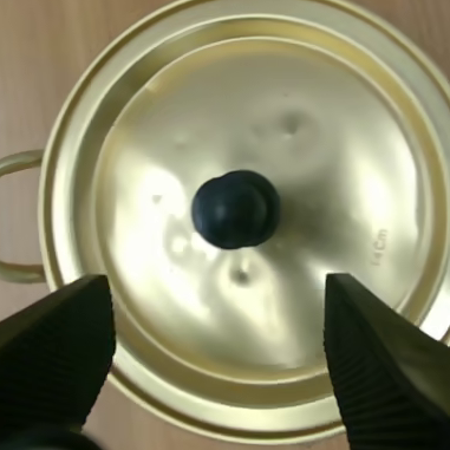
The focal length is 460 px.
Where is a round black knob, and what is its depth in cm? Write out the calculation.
Location: (236, 206)
Edge pixels: (191, 209), (279, 209)
Apparent span = 279 - 191 = 88 px
Physical span ~ 3.0 cm
Distance = focal length * physical span / apparent span = 460 * 3.0 / 88 = 15.7 cm
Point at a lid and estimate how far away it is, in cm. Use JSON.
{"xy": [284, 90], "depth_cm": 17.2}
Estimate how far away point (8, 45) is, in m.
0.28
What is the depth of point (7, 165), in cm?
19.2
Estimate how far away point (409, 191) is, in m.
0.16
